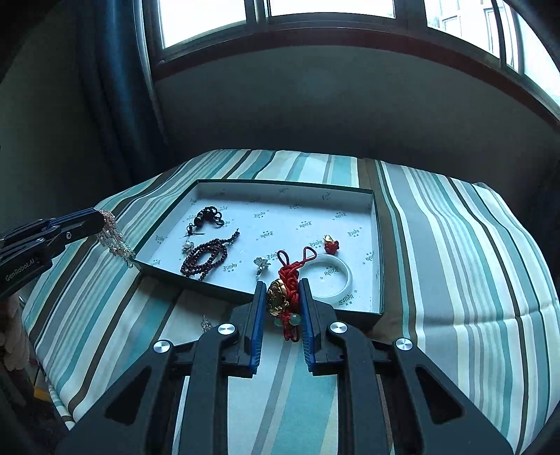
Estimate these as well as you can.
Operator: depth check: the surface at <222, 392> vs the surface at <211, 184>, which is farther
Answer in a sentence.
Robot: Looking at the surface at <222, 392> and the surface at <211, 184>, the one further back is the surface at <211, 184>.
Operator: So how far away from us is the surface at <295, 208> in this picture? Answer in a sentence.
Robot: The camera sees the surface at <295, 208> at a depth of 35.3 cm.
Operator: How much farther into the scene does the surface at <141, 171> lie than the surface at <357, 68>? Answer in a sentence.
Robot: The range offset of the surface at <141, 171> beyond the surface at <357, 68> is 23.4 cm.
Operator: i need the depth for the surface at <126, 155>
Answer in a sentence.
Robot: The surface at <126, 155> is at a depth of 67.9 cm.
Operator: Taking depth into account, what's the distance between the surface at <110, 233> and the surface at <295, 208>? Answer in a sentence.
Robot: Measured in 3D, the distance from the surface at <110, 233> to the surface at <295, 208> is 27.5 cm.
